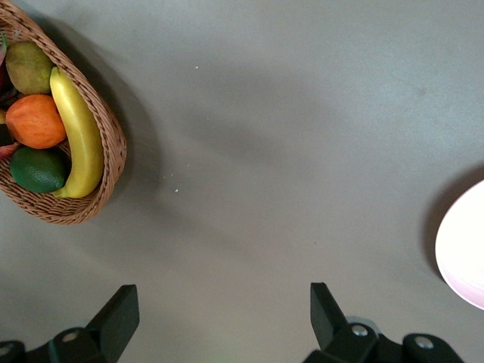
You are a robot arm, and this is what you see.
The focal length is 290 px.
displacement to the green fruit at (x=39, y=170), fingertip origin, gripper axes
Use m. Leave out the unit. Use signs: + is right and up and forward.
=> -0.278, +0.048, +0.259
How far is the pink plate at (x=459, y=243) beyond where the jaws currently end, along the gripper axis in m? Leave out the unit.
=> 0.186
wrist camera: gripper needs up or down to point at the banana at (x=78, y=119)?
=> up
camera to the banana at (x=78, y=119) distance pls
Use m. Leave out the unit.
=> 0.391
How far should you strafe to line up with the pink plate at (x=459, y=243) in m? Leave out the unit. Use signs: + is right.
=> +0.277
